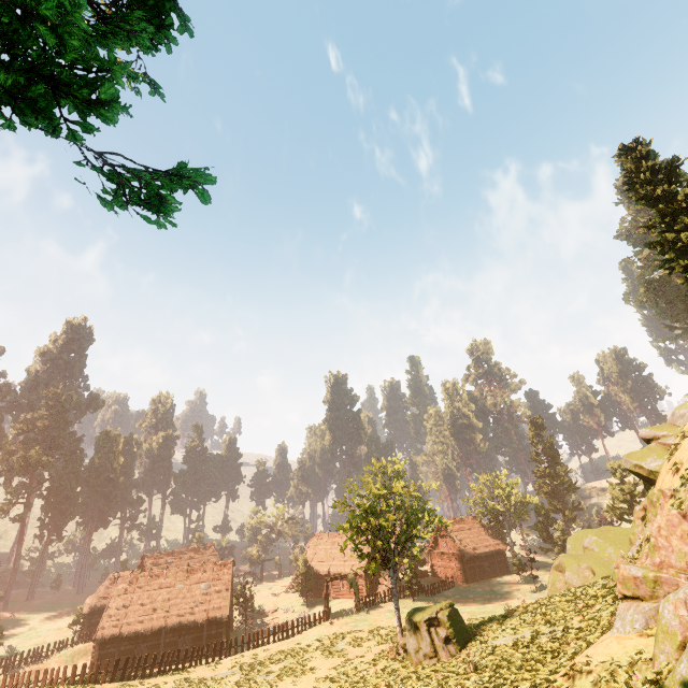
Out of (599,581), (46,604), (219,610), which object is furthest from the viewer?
(46,604)

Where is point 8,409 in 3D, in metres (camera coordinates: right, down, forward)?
(-69.15, 13.39, 70.81)

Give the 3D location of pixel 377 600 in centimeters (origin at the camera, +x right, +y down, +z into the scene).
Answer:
(383, 2900, 3891)

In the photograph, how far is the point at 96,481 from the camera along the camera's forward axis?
7188cm

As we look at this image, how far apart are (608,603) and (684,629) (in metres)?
9.68

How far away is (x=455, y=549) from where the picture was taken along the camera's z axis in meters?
51.4

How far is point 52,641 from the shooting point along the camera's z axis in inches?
1639

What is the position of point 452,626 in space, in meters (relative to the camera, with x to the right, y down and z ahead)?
(6.06, 15.83, 19.30)

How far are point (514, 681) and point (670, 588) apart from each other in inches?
283

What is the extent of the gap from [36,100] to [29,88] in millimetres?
109

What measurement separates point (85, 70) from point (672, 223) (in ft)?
91.4

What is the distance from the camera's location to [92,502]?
70375 millimetres

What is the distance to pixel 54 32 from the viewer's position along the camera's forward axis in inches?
144

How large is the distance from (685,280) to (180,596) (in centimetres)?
5186

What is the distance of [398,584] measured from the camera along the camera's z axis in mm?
45156

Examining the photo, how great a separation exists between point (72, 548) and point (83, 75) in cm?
10514

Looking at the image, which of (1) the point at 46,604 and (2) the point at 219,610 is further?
(1) the point at 46,604

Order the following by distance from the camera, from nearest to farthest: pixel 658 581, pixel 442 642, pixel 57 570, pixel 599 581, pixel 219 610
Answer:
pixel 658 581
pixel 442 642
pixel 599 581
pixel 219 610
pixel 57 570

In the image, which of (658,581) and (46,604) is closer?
(658,581)

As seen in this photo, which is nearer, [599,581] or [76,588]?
[599,581]

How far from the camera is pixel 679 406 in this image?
19984 mm

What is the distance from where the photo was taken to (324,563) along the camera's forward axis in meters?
51.0

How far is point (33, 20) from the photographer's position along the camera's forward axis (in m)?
2.98
